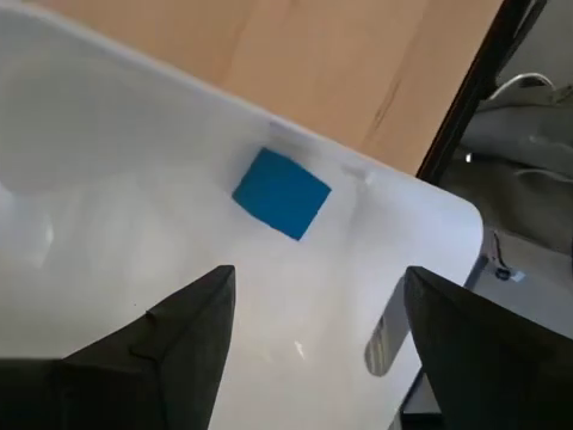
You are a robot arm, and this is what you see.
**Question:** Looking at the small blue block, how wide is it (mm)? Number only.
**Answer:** 40

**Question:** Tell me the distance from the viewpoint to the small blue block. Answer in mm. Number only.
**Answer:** 181

